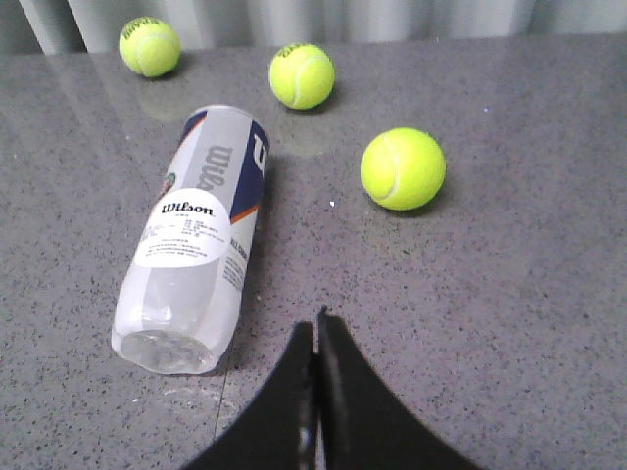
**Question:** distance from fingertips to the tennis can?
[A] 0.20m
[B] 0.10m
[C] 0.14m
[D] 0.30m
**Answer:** A

